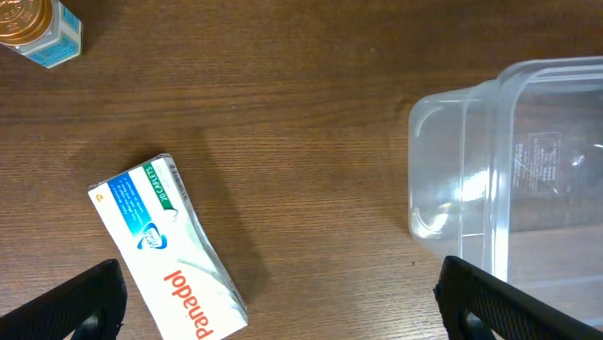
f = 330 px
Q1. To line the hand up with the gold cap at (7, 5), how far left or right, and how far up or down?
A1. left by 0.15 m / up by 0.07 m

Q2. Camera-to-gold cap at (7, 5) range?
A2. 0.17 m

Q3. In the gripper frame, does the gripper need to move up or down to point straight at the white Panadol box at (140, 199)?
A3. down

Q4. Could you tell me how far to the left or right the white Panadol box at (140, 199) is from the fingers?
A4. left by 0.08 m

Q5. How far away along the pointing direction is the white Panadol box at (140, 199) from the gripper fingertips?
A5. 0.09 m

